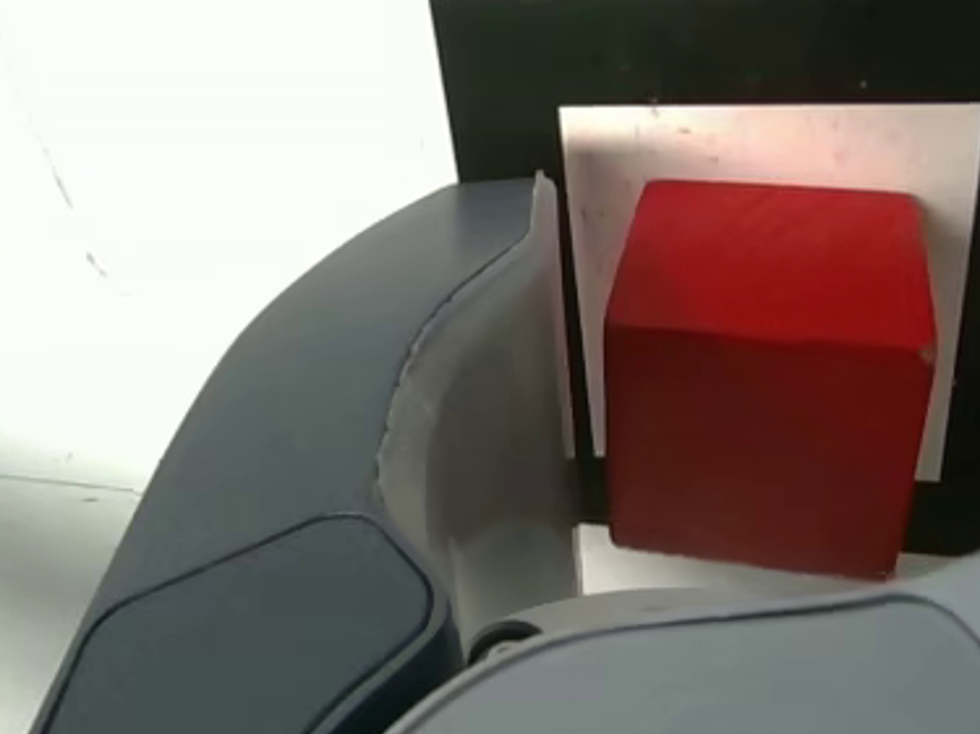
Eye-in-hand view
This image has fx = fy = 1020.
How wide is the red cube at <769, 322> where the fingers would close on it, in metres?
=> Approximately 0.039 m.
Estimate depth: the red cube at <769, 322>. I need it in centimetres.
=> Approximately 12.5 cm.
